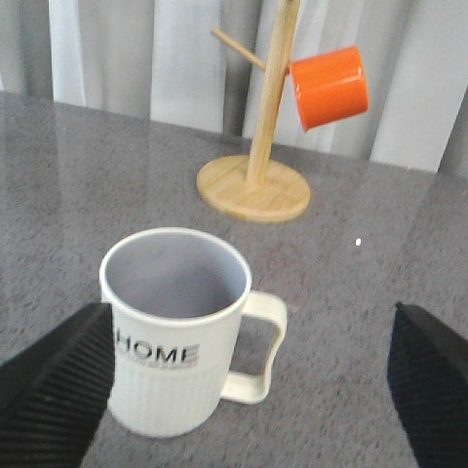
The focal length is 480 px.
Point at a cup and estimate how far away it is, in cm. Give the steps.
Location: (175, 283)
Opposite edges: (188, 229), (201, 423)
Apparent span = sqrt((201 - 188)^2 + (423 - 229)^2) = 194 px
Actual span ≈ 11.9 cm
Depth = focal length * actual span / apparent span = 480 * 11.9 / 194 = 29.4 cm
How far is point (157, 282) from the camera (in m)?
0.316
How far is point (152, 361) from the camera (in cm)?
25.0
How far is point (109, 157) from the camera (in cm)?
56.3
